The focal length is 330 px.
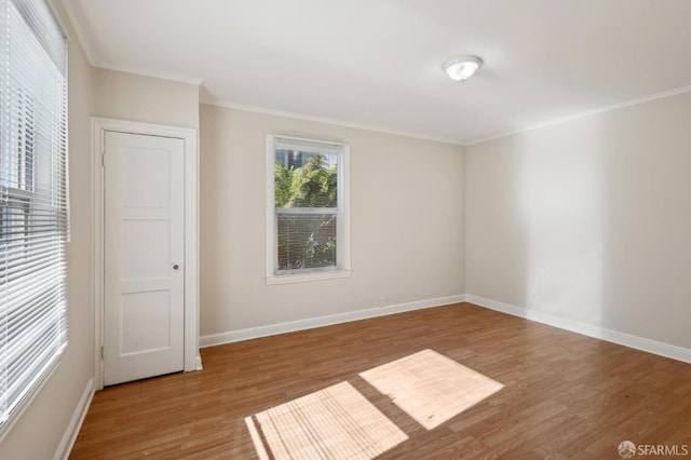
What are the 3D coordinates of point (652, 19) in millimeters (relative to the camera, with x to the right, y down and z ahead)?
(1937, -1324, 2076)

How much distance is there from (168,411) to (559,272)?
4.40 metres

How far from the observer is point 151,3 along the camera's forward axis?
2010mm

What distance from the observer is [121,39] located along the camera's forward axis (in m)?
2.37

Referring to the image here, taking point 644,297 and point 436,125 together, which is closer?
point 644,297

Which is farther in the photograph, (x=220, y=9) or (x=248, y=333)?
(x=248, y=333)

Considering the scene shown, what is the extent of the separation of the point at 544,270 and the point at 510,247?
56 centimetres

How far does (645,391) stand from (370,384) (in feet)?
7.07

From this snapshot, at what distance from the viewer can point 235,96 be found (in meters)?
3.42

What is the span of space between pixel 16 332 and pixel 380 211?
3814mm

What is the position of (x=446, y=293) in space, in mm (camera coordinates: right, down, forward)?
(1611, 1008, 5254)

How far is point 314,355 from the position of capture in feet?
10.8

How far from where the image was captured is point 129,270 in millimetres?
2736

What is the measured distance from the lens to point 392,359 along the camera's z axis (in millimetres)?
3240

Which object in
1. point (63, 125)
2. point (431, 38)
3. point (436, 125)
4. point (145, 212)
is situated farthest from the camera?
point (436, 125)

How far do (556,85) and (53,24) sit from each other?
12.5 ft

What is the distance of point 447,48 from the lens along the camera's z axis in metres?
2.46

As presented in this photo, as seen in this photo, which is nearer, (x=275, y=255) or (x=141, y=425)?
(x=141, y=425)

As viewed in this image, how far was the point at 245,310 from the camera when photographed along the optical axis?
372 centimetres

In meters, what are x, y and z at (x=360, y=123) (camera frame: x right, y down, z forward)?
(0.19, -1.40, 4.34)

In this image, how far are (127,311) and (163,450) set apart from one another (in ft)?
4.11

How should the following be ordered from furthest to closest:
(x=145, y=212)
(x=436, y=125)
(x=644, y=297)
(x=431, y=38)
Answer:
1. (x=436, y=125)
2. (x=644, y=297)
3. (x=145, y=212)
4. (x=431, y=38)

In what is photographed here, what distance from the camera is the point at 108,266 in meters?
2.66
